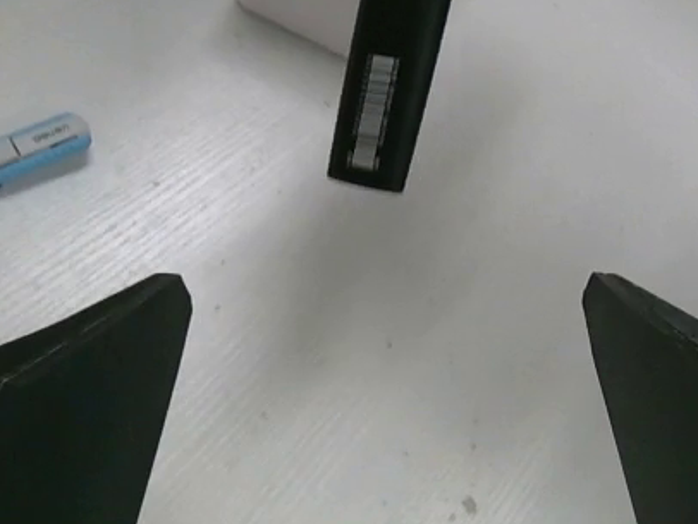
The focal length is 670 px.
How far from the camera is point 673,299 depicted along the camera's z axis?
396 mm

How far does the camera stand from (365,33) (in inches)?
7.43

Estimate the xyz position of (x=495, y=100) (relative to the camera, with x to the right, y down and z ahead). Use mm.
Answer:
(89, -98, 395)

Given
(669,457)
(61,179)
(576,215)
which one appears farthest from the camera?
(576,215)

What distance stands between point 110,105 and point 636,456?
27.7 cm

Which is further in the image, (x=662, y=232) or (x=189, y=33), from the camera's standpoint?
(x=662, y=232)

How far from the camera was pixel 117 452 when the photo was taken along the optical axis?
121 millimetres

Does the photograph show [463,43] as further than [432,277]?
Yes

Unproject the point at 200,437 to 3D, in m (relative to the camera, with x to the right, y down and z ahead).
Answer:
(-0.061, 0.072, 0.289)

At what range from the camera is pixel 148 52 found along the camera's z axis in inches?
13.03

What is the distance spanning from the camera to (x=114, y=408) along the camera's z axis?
0.120 meters

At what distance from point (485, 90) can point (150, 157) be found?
7.80 inches

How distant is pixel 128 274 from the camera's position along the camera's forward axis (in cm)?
29.8

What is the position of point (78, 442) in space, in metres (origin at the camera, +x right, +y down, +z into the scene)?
(-0.041, 0.027, 0.108)

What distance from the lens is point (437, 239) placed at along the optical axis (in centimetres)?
35.4

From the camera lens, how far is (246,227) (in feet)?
1.055

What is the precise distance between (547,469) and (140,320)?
26.4 centimetres

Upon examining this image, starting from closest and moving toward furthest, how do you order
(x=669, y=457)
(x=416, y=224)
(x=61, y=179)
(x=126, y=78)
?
(x=669, y=457), (x=61, y=179), (x=126, y=78), (x=416, y=224)

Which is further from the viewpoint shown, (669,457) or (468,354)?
(468,354)

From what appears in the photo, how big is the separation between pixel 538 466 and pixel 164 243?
210 millimetres

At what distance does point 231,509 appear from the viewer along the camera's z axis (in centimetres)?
28.5

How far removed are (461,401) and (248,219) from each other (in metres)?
0.136

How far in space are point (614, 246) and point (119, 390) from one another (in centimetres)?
33.7
